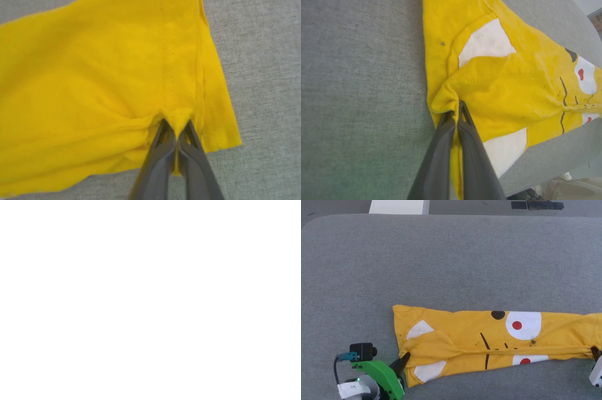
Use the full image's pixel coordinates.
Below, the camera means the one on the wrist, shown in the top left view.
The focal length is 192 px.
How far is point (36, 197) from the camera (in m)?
0.113
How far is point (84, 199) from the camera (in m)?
0.109
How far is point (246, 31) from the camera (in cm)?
11.0
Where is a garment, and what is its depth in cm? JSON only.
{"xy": [95, 90], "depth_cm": 11.7}
